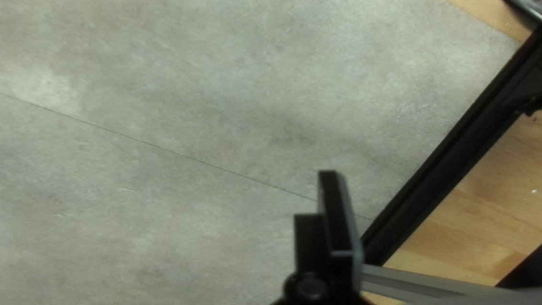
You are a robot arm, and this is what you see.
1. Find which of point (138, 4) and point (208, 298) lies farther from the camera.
Farther: point (208, 298)
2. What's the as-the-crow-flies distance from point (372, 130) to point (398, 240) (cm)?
Close to 9.4 cm.
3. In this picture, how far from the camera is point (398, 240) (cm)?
38.5 cm, roughly.
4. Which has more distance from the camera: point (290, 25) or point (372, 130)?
Point (372, 130) is further.
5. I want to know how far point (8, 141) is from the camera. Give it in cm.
The depth is 33.9 cm.
